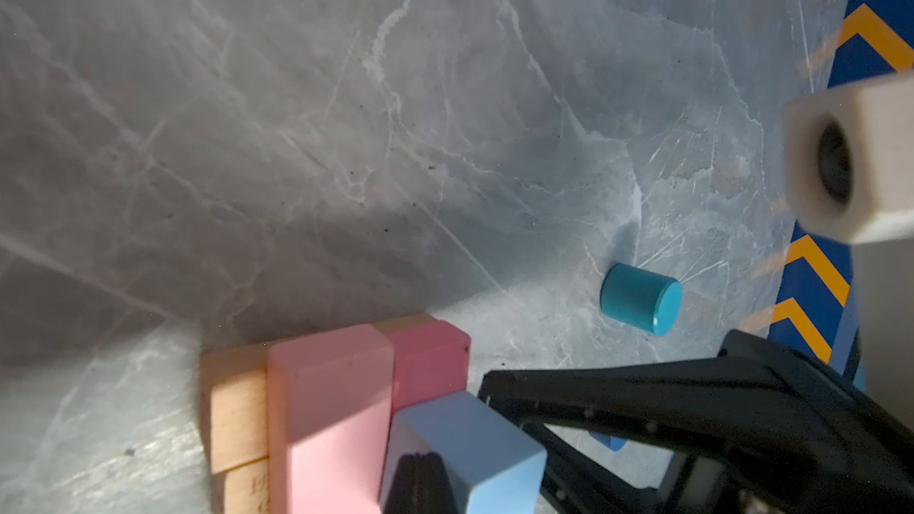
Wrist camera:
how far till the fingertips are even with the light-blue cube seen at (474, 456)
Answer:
0.008 metres
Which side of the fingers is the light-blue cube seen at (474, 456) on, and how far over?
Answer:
0.014 metres right
